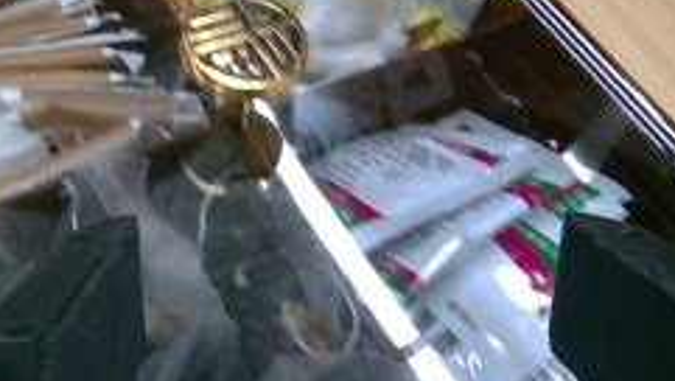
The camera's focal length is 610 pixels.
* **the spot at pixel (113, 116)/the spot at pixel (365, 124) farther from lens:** The spot at pixel (365, 124).
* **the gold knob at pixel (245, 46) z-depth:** 15.3 centimetres.
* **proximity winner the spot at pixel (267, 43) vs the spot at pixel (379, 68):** The spot at pixel (267, 43).
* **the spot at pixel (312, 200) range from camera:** 16.9 centimetres.
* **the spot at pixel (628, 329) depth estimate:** 8.1 centimetres.
